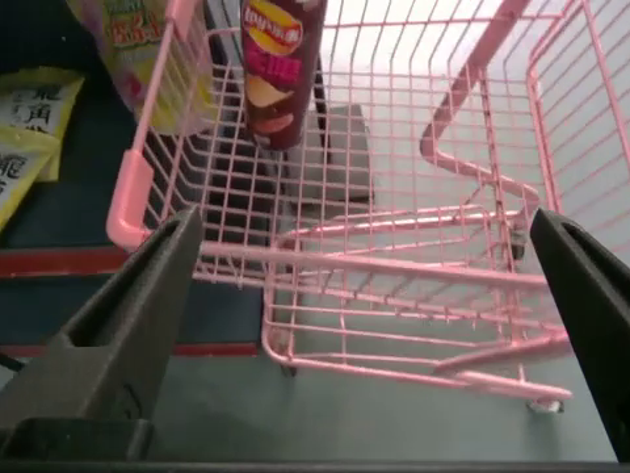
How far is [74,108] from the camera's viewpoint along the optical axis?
645mm

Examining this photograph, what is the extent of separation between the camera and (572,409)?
2.999 ft

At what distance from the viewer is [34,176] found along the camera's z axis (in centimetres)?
58.2

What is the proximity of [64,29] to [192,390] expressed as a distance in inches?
28.82

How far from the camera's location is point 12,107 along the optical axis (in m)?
0.63

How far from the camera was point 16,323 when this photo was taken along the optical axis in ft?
3.08

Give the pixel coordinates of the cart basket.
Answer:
[439, 281]

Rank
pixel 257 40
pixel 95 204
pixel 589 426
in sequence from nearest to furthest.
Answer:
pixel 257 40 → pixel 95 204 → pixel 589 426

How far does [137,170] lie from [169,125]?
275 millimetres

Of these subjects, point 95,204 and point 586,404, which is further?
point 586,404

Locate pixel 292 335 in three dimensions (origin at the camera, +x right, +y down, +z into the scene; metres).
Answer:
(-0.045, 0.201, 0.871)

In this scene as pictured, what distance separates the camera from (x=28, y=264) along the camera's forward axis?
1.890 feet

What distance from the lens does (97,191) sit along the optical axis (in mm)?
588

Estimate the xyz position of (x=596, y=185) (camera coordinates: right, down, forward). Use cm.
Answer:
(74.5, -13.3, 110.7)

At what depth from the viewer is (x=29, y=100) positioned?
63.4 cm

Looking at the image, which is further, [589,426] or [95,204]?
[589,426]

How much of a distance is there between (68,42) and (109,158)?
179 millimetres

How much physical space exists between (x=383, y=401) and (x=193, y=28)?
804 mm
